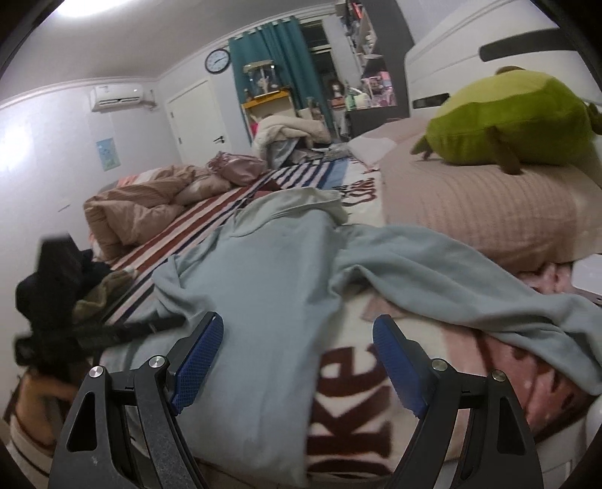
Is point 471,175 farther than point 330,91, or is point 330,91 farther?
point 330,91

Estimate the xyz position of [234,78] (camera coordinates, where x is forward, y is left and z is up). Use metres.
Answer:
(2.472, 0.862, 2.482)

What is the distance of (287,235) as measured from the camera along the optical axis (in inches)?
13.94

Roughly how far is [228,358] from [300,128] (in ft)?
6.51

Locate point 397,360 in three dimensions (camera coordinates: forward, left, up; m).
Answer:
(0.081, -0.041, -0.043)

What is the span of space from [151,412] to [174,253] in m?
0.64

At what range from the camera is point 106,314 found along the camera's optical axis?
0.38 meters

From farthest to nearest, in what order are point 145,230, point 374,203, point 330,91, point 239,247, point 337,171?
point 330,91, point 337,171, point 145,230, point 374,203, point 239,247

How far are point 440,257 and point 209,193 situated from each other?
118.9 cm

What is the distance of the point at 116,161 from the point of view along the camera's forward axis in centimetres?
210.5

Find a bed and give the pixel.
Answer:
(286, 181)

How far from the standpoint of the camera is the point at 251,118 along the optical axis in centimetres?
270.9

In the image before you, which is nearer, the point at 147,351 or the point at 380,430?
the point at 380,430

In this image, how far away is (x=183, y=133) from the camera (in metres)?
3.10

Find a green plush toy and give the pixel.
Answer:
[516, 119]

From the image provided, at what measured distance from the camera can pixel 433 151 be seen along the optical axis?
16.82 inches

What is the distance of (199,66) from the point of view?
96.94 inches

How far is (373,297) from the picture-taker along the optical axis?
24.9cm

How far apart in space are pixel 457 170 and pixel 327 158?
1.03m

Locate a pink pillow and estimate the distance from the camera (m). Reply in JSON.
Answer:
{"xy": [482, 210], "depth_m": 0.198}
